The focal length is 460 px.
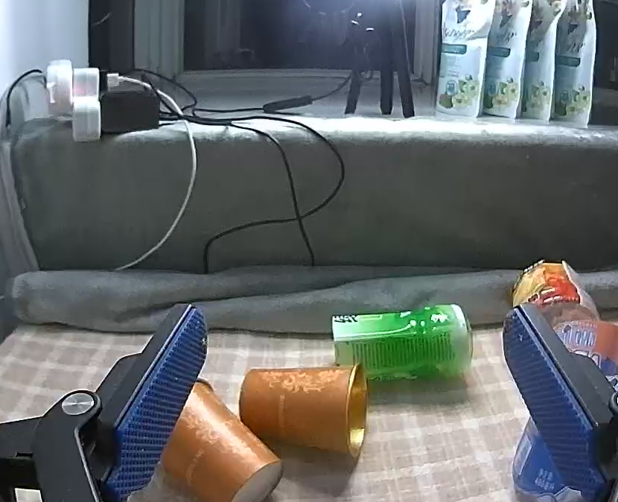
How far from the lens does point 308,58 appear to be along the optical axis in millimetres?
1168

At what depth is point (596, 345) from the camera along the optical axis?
0.771ft

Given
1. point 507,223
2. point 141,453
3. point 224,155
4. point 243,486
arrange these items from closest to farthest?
point 141,453 < point 243,486 < point 224,155 < point 507,223

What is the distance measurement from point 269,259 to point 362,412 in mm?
202

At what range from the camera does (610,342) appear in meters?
0.231

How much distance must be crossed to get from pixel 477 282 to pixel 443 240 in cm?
6.0

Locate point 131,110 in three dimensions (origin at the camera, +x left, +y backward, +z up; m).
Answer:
(0.190, -0.442, 0.141)

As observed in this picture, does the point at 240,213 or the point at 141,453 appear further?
the point at 240,213

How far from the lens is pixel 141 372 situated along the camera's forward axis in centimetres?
9.3

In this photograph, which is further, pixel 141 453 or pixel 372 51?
pixel 372 51

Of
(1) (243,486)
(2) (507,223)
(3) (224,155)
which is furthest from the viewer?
(2) (507,223)

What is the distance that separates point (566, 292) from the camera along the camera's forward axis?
14.37 inches

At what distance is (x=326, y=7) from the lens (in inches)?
43.38

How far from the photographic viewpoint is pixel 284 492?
293 mm

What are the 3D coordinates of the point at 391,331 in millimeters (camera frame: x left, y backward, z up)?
(-68, -379, -69)

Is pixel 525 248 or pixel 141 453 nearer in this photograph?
pixel 141 453

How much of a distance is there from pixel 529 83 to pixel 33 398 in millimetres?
742

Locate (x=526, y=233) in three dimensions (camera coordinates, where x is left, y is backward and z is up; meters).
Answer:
(-0.248, -0.485, 0.015)

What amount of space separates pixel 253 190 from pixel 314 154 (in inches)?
2.81

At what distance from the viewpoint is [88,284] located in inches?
17.71

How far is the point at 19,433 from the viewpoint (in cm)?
7.3

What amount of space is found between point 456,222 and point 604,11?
1.186 metres

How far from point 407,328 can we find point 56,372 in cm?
33.4
